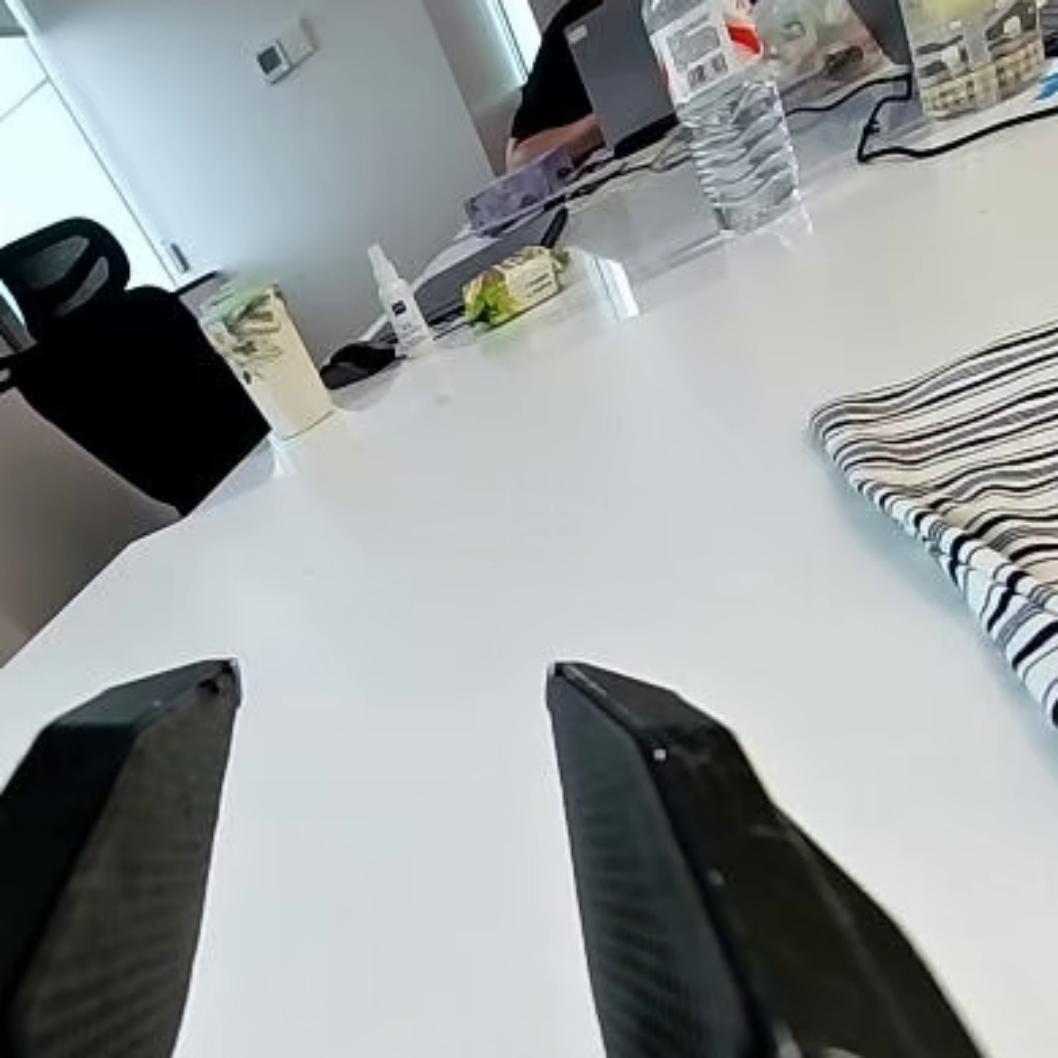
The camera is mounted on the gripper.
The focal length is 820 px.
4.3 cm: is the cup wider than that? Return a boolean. True
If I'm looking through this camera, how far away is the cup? ~82 cm.
